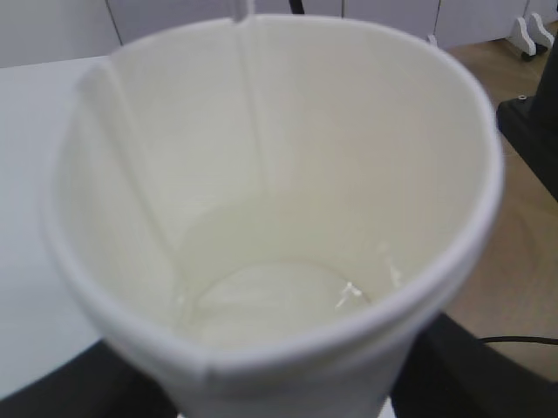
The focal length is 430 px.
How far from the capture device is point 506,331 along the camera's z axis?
104.8 cm

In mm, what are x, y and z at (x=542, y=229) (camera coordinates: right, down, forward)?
(762, 100, 1252)

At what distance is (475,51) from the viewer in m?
1.98

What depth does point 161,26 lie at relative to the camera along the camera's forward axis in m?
1.49

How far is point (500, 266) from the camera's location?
1.18 m

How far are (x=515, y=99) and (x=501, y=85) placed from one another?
62.34 inches

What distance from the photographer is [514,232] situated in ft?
4.10

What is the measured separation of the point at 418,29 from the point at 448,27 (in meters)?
0.15

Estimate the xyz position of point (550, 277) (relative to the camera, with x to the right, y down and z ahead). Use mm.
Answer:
(713, 217, 1137)

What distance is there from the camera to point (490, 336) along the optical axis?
1041 millimetres

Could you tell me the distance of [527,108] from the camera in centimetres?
38.9

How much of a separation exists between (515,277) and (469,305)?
16.1 centimetres

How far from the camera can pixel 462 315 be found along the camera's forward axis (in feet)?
3.56

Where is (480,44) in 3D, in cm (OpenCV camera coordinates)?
(94.3, -70.2, 202.3)

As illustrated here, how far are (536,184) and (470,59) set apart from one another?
80.5 cm

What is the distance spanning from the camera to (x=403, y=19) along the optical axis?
5.733 ft
